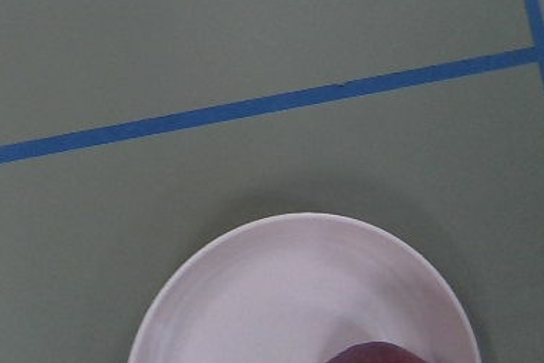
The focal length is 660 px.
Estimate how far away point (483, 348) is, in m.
0.383
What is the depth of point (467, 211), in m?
0.389
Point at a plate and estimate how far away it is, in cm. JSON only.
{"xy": [289, 289], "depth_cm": 37.1}
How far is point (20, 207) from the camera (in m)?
0.371
